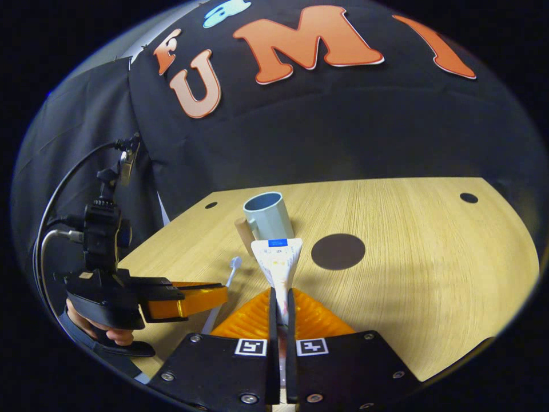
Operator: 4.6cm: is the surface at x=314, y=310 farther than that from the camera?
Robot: yes
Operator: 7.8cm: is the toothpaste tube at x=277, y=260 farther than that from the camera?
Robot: yes
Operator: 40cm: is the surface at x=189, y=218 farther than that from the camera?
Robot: yes
